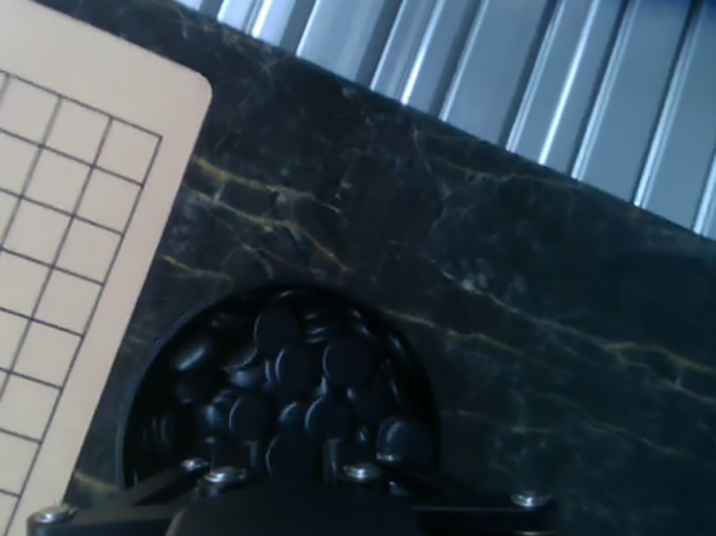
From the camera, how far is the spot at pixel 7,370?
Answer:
30.6 cm.
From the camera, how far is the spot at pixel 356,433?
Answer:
30.2 cm.
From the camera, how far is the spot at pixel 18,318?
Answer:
30.8 cm.
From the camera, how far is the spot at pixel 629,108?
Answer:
40.5 cm.
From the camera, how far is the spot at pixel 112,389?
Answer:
31.8 cm.
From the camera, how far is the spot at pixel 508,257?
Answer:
37.8 cm.
